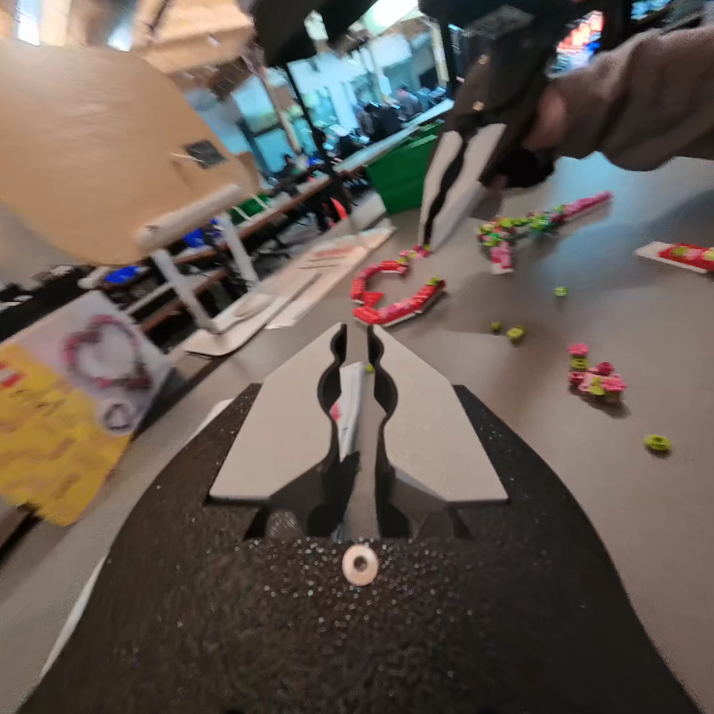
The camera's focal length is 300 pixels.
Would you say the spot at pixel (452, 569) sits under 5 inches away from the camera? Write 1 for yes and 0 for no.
1

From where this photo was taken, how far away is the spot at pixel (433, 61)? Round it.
192 inches

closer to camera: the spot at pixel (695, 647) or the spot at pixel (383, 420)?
The spot at pixel (695, 647)

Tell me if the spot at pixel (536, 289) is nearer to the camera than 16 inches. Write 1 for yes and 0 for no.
1

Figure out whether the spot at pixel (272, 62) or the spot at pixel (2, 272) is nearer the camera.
The spot at pixel (272, 62)

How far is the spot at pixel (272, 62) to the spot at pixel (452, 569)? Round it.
32 inches

